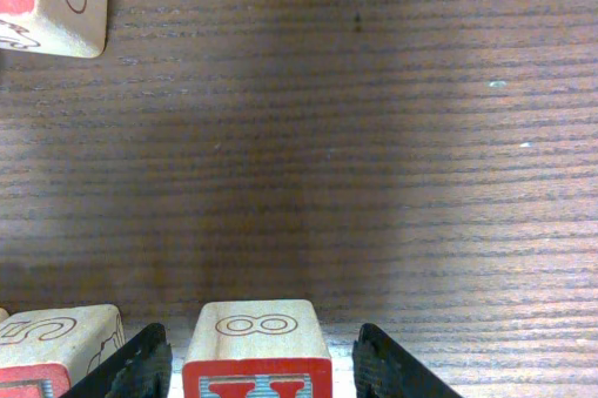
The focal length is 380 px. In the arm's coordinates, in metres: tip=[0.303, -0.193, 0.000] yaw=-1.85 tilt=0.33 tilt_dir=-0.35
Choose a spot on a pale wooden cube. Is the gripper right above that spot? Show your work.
Pale wooden cube: at (256, 371)
Where the gripper would land: (253, 346)
Error right in the image ~ 0.001 m
Error up in the image ~ 0.004 m
Image right, in the arm's axes = (cos(yaw), sin(yaw)) = (cos(-1.85), sin(-1.85)) = (-0.276, -0.961)
Image up, in the arm's axes = (-sin(yaw), cos(yaw)) = (0.961, -0.276)
Move = error right * image right + error up * image up = 0.001 * (-0.276, -0.961) + 0.004 * (0.961, -0.276) = (0.004, -0.002) m
New position = tip + move = (0.303, -0.193) + (0.004, -0.002) = (0.307, -0.195) m
Length of the move = sqrt(0.004**2 + (-0.002)**2) = 0.004 m
Lined up (within 0.02 m)? 0.004 < 0.02, so yes
